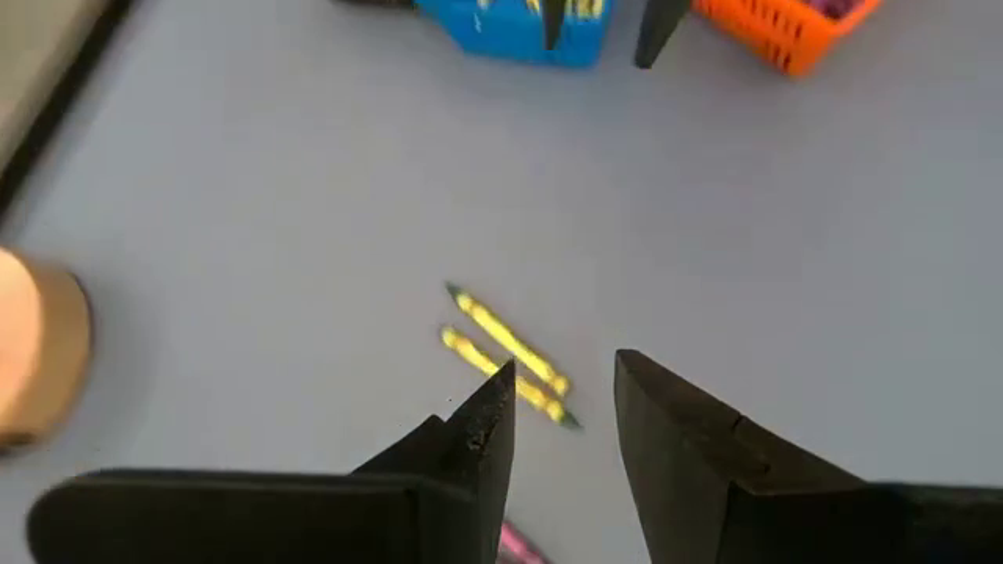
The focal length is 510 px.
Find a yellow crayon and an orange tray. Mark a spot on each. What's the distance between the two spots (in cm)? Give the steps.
Yellow crayon: at (472, 307), depth ≈ 28.7 cm
Orange tray: at (789, 32), depth ≈ 26.2 cm
Difference across the image ≈ 22.0 cm
Depth difference = 28.7 - 26.2 = 2.5 cm
Distance = √(difference across the image² + depth difference²) = √(22.0² + 2.5²) = 22.1 cm
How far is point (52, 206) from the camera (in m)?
0.37
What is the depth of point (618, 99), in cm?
31.2
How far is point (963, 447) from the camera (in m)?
0.23
